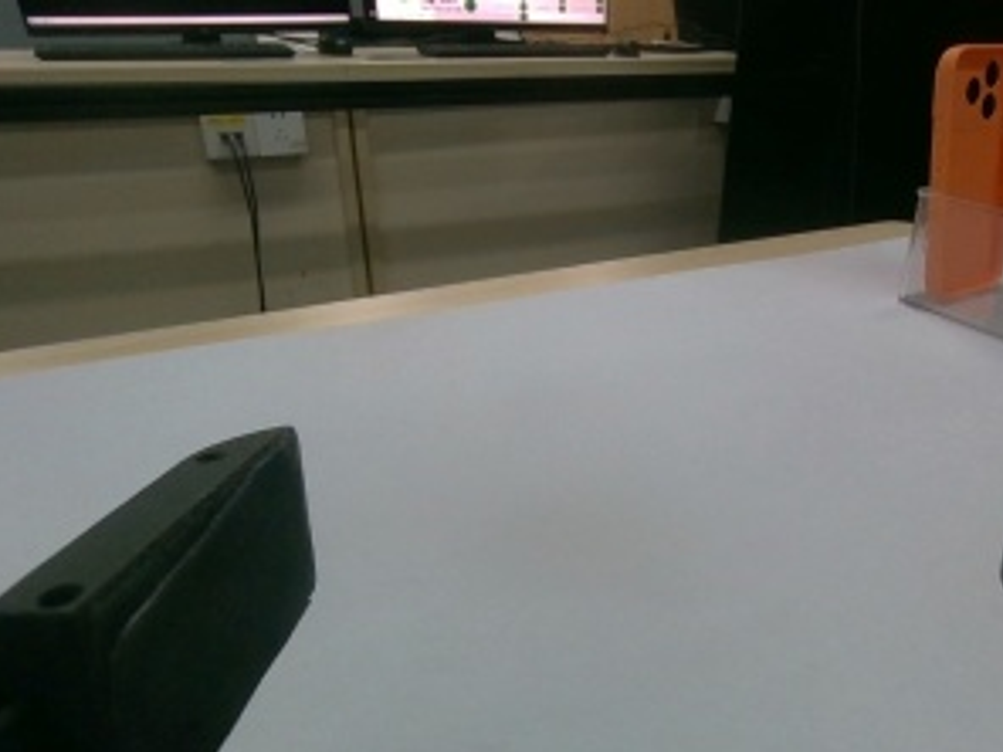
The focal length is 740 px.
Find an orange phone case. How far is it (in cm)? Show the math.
Position in the image: (980, 69)
Edges: (957, 295), (983, 46)
Apparent size = √((983 - 957)² + (295 - 46)²) = 250 px
True size ≈ 15.1 cm
Distance = focal length × true size / apparent size = 740 × 15.1 / 250 = 44.7 cm
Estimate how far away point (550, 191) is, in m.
1.698
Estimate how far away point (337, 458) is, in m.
0.306
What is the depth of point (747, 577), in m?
0.247
